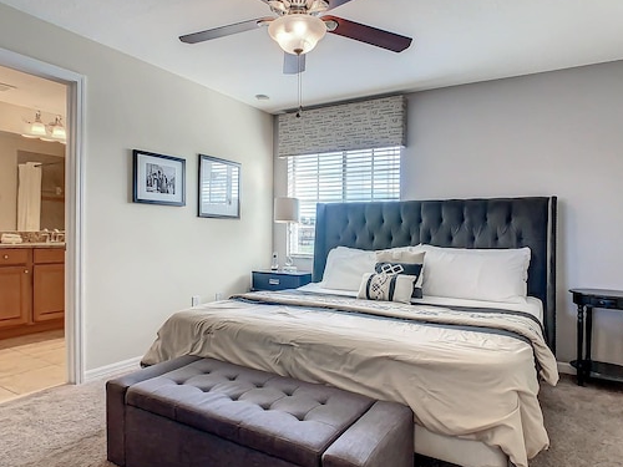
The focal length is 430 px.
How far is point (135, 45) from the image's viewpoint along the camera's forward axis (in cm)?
329

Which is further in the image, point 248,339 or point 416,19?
point 416,19

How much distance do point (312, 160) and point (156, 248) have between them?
2.06 meters

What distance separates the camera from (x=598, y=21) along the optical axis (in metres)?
2.89

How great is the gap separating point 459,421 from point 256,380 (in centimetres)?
90

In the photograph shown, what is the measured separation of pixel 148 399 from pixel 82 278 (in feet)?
5.46

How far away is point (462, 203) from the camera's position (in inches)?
155

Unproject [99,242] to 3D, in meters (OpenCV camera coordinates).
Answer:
(-1.63, 0.07, 3.29)

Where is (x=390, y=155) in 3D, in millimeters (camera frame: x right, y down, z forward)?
(803, -798, 4474)

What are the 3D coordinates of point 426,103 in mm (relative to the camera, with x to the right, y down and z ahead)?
(1111, -1250, 4266)

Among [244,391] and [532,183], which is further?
[532,183]

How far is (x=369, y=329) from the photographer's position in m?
2.16

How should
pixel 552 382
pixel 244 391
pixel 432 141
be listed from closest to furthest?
pixel 244 391 → pixel 552 382 → pixel 432 141

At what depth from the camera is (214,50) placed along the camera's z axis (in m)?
3.35

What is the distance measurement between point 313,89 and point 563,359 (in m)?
3.26

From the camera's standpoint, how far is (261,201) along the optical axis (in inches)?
198

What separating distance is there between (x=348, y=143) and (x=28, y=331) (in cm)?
402

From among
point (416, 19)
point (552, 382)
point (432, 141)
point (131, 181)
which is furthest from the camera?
point (432, 141)

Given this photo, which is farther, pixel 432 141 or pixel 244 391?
pixel 432 141

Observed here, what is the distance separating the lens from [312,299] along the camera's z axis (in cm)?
294

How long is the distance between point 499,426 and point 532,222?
93.7 inches

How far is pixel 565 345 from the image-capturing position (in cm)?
365

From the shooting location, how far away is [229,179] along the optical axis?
4.53 metres
